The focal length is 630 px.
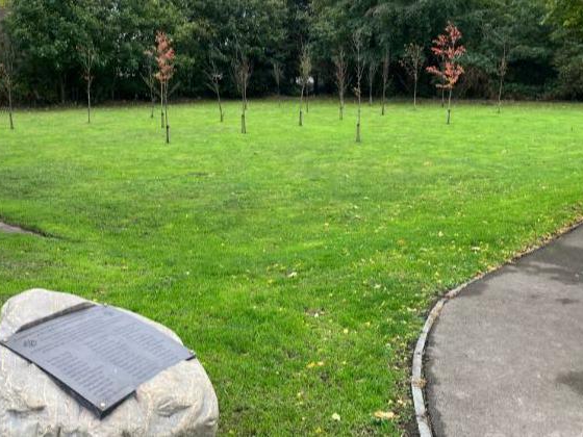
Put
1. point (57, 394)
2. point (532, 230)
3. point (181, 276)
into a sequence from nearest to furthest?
point (57, 394)
point (181, 276)
point (532, 230)

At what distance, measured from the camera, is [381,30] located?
4344 cm

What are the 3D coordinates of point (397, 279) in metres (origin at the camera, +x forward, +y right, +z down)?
(7.77, 1.29, 0.75)

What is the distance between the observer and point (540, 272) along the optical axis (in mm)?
8204

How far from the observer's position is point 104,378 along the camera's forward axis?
387 cm

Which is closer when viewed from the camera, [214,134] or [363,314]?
[363,314]

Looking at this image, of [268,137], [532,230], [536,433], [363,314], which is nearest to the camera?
[536,433]

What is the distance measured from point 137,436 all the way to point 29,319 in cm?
135

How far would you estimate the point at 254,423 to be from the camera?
4628 mm

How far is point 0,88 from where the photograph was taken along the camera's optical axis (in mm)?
40899

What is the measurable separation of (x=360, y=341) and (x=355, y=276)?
192 centimetres

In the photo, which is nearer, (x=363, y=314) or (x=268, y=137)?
(x=363, y=314)

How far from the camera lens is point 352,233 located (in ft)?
33.2

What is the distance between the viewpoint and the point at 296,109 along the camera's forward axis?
126 feet

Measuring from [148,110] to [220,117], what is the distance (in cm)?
832

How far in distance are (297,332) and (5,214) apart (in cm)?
739

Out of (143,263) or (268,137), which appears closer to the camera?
(143,263)

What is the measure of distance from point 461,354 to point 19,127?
26228mm

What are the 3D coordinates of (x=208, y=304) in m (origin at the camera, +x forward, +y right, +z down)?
(6.96, -0.91, 0.95)

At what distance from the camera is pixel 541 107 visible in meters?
38.7

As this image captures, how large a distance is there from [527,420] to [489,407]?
0.28 meters

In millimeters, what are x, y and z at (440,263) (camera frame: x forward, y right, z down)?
(8346, 1958, 594)

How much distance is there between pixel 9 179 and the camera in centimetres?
1490
